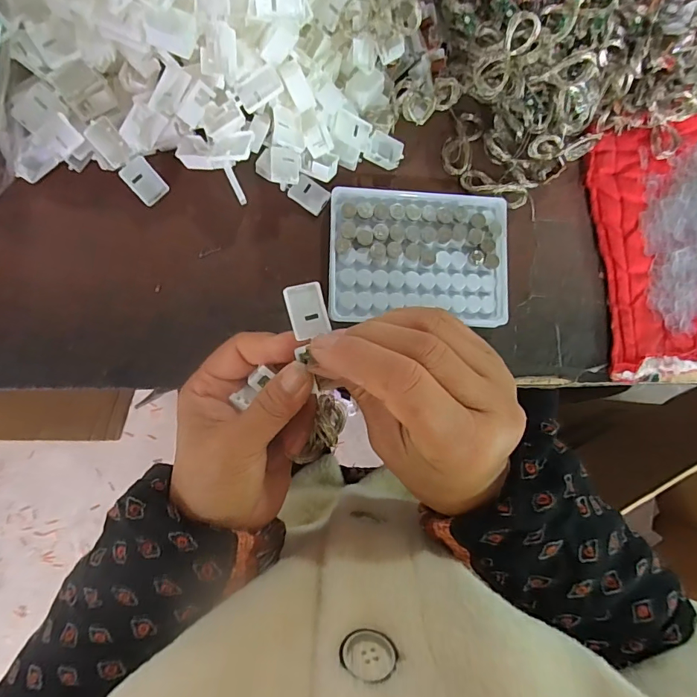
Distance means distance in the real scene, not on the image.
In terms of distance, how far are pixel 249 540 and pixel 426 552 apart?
9.6cm

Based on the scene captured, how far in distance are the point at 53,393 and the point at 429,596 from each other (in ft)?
2.578

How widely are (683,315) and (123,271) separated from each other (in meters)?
0.432

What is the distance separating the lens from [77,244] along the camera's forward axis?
297 millimetres

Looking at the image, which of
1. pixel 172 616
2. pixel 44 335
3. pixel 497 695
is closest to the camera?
pixel 497 695

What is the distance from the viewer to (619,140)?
13.89 inches

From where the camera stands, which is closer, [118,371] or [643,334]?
[118,371]

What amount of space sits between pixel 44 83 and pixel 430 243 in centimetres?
26.1

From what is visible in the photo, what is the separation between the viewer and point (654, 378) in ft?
1.163

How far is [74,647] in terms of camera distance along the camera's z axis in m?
0.236

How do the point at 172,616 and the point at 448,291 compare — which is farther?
the point at 448,291

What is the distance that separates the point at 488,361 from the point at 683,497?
3.293 feet

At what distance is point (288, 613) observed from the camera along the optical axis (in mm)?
212

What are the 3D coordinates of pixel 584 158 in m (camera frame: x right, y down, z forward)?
(0.189, -0.152, 0.350)

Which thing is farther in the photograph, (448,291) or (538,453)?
(448,291)

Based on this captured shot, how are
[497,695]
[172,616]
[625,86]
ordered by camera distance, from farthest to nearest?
[625,86] → [172,616] → [497,695]

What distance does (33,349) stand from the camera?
29.1 cm

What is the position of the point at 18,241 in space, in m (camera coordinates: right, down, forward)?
(-0.222, -0.072, 0.293)

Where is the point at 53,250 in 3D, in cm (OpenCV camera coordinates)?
(-20.0, -6.7, 29.6)

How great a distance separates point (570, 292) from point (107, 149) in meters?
0.348

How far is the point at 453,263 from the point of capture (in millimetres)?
319

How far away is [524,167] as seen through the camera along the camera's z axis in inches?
13.51

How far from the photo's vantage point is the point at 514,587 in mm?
230
